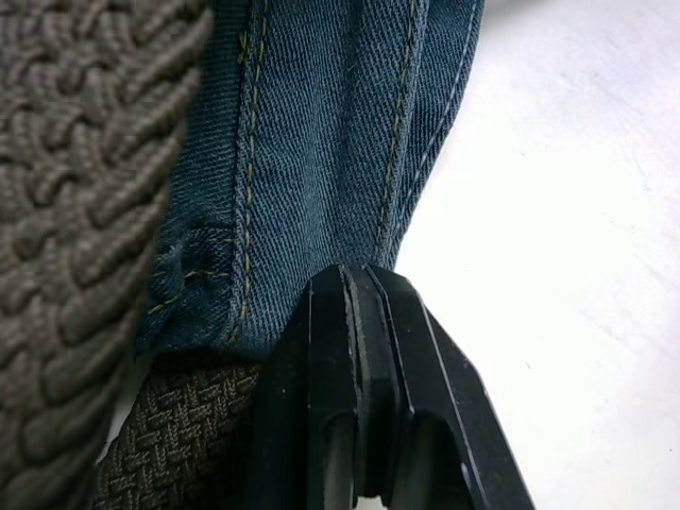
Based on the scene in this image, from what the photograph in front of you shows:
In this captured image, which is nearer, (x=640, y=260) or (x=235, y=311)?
(x=235, y=311)

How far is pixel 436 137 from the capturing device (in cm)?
10.7

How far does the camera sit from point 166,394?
85 mm

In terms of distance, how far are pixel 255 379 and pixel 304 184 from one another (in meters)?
0.04

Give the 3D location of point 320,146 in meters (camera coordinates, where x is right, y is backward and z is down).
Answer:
(-0.004, -0.096, -0.024)

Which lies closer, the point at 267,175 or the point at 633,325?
the point at 267,175

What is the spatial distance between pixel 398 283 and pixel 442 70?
6.0cm

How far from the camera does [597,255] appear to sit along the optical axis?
0.12m

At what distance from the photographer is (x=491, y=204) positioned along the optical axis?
4.50 inches

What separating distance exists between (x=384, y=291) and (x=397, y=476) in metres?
0.03

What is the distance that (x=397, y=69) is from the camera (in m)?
0.09

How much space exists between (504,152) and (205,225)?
8.4 centimetres

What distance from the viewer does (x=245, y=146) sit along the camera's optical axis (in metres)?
0.09

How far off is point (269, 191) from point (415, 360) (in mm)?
47

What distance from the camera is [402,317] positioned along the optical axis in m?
0.07

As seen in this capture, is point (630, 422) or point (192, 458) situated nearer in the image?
point (192, 458)

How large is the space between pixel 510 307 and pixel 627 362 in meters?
0.04

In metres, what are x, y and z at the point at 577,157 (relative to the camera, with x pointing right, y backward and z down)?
(0.070, -0.122, -0.028)

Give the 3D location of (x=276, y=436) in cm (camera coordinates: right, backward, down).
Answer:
(-0.8, -5.5, 2.4)

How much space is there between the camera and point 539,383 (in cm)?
10.9

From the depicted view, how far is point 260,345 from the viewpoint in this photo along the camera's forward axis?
0.291ft
